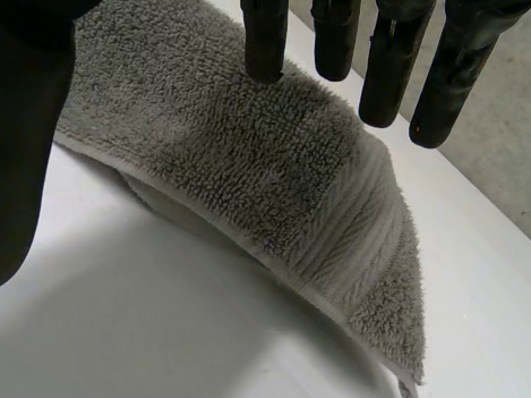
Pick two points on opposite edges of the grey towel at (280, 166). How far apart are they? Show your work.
Actual span ≈ 7.9 cm
Edge pixels: (226, 240), (333, 96)
Span in pixels = sqrt((333 - 226)^2 + (240 - 96)^2) = 179 px
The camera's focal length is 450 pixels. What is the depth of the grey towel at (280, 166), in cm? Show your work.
Depth = focal length * actual span / span in pixels = 450 * 7.9 / 179 = 19.9 cm
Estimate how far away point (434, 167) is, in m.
0.57
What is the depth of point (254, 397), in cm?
17.8
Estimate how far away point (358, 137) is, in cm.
19.5
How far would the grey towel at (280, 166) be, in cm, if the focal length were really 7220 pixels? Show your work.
Depth = focal length * actual span / span in pixels = 7220 * 7.9 / 179 = 318.6 cm
